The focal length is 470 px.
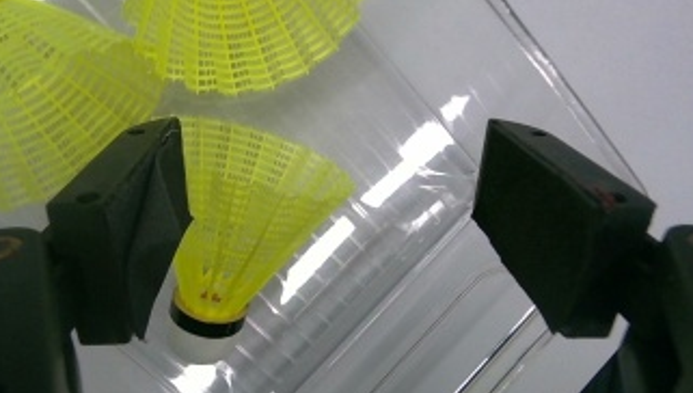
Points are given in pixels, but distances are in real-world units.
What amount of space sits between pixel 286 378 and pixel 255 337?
0.02m

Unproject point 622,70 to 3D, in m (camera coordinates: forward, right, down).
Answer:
(0.225, 0.128, -0.059)

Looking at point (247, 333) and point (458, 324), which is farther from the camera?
point (458, 324)

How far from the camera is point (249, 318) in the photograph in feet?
0.60

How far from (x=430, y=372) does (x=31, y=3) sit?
0.20m

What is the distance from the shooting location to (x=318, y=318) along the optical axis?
0.632 ft

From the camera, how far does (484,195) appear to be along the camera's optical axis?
0.377ft

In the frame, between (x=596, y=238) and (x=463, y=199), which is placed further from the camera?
(x=463, y=199)

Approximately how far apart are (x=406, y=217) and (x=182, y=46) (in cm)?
11.1

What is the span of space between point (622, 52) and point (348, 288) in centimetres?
16.7

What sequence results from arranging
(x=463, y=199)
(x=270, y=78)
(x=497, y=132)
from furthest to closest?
(x=463, y=199) → (x=270, y=78) → (x=497, y=132)

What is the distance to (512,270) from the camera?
104 millimetres

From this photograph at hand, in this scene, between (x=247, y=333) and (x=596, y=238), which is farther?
(x=247, y=333)

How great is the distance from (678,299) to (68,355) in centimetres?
8.1

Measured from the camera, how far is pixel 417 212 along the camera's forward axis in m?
0.20

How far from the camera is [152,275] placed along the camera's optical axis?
8.9cm

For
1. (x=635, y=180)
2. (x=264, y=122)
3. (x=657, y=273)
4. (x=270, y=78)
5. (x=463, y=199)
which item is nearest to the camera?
(x=657, y=273)

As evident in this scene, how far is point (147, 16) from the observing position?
14.0cm

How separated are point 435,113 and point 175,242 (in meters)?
0.13

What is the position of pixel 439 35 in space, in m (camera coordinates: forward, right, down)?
(0.194, 0.038, -0.066)

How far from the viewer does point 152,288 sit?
89mm

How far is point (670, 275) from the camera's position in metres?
0.07

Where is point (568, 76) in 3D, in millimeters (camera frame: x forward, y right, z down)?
(216, 99, -54)
